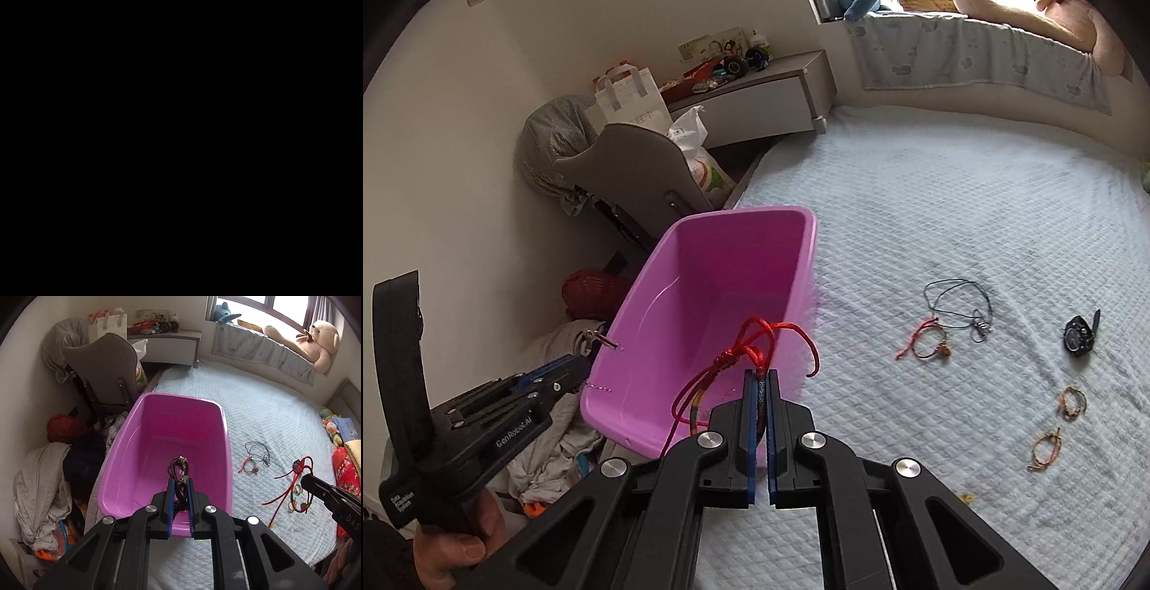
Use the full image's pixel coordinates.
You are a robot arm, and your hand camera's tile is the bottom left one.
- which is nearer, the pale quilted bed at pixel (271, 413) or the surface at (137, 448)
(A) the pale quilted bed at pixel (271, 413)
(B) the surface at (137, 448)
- B
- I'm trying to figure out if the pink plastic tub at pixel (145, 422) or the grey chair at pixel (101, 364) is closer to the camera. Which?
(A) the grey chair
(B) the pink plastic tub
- B
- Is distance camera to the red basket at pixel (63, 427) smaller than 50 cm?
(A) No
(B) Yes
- A
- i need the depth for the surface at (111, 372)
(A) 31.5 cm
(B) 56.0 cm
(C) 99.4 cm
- B
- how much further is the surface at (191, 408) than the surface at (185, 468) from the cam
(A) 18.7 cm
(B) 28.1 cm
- B
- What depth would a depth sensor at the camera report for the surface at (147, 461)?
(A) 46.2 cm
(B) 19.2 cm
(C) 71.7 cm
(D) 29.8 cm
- A
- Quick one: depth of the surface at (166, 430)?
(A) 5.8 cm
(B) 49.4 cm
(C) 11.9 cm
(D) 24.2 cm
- B
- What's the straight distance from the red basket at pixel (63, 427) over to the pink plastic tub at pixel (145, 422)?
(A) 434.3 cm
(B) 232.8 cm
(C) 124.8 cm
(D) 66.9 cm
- D
